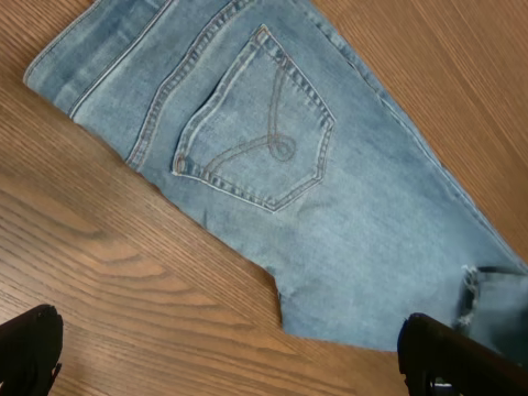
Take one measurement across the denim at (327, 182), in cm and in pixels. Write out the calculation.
Actual size ≈ 22.6 cm
Opposite edges: (253, 260), (399, 107)
Size in the image = √((399 - 253)² + (260 - 107)²) = 211 px
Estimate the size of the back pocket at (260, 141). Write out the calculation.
Actual size ≈ 13.5 cm
Opposite edges: (224, 191), (307, 79)
Size in the image = √((307 - 224)² + (191 - 79)²) = 139 px
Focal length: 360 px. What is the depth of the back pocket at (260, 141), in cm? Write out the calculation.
Distance from the camera = focal length · actual size / size in the image = 360 · 13.5 / 139 = 35.0 cm
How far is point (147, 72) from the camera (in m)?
0.29
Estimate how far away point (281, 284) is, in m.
0.37
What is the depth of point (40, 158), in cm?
27.4
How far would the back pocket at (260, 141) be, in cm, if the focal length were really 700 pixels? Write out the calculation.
Distance from the camera = focal length · actual size / size in the image = 700 · 13.5 / 139 = 68.0 cm
